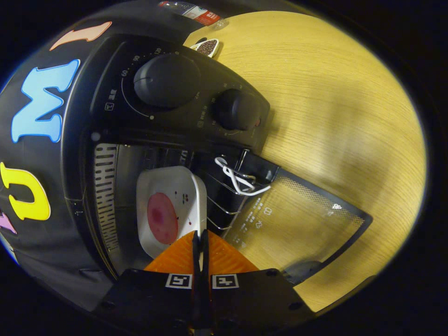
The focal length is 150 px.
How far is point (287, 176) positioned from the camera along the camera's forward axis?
142 millimetres

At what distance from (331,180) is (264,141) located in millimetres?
90

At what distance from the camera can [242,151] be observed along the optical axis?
14.5 centimetres

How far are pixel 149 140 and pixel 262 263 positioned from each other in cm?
18.7

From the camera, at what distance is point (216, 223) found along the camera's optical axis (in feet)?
0.521

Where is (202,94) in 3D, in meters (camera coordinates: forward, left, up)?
(0.086, 0.013, 0.055)

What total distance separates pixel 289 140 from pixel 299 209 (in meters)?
0.080

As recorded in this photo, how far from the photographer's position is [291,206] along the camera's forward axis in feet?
0.442

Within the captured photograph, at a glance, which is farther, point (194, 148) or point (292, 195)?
point (292, 195)

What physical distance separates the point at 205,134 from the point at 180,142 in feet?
0.064

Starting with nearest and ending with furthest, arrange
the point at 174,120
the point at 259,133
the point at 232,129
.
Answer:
the point at 174,120, the point at 232,129, the point at 259,133

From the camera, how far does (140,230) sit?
0.185 meters

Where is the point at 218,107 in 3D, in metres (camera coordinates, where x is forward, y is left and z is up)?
(0.097, 0.003, 0.048)

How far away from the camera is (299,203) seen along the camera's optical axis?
130 millimetres

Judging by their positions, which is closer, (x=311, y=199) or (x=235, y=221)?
(x=311, y=199)

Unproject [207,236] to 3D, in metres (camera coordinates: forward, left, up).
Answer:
(0.119, 0.013, -0.069)

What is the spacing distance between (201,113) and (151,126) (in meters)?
0.035

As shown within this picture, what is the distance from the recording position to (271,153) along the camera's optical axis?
0.525 feet

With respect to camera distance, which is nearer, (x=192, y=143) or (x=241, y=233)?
(x=192, y=143)

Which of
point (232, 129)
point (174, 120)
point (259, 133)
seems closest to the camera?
point (174, 120)

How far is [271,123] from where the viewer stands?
6.39 inches

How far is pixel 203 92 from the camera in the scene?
0.086 meters

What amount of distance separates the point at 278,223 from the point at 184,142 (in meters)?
0.129
